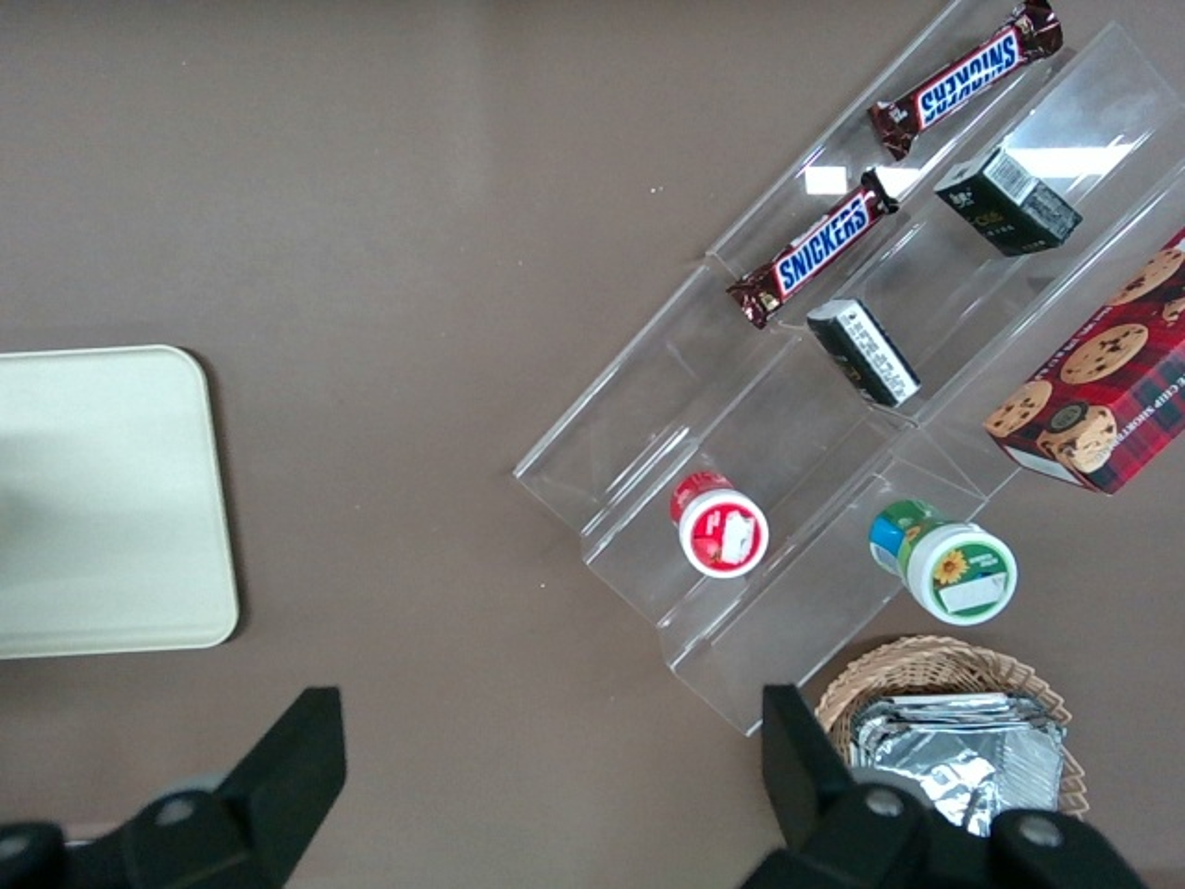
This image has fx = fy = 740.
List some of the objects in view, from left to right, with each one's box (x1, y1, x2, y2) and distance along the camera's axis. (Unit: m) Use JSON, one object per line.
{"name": "clear plastic organizer", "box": [515, 0, 1074, 532], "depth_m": 0.593}
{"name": "clear plastic organizer", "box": [517, 26, 1185, 732], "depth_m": 0.596}
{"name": "white red round container", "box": [670, 470, 768, 580], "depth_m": 0.401}
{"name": "chocolate bar", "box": [728, 170, 898, 328], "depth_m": 0.495}
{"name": "chocolate bar", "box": [807, 300, 920, 407], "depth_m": 0.439}
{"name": "woven wicker basket", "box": [817, 637, 1089, 819], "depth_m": 0.613}
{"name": "white green round container", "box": [868, 500, 1018, 626], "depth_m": 0.384}
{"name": "small black box", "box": [935, 148, 1081, 256], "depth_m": 0.436}

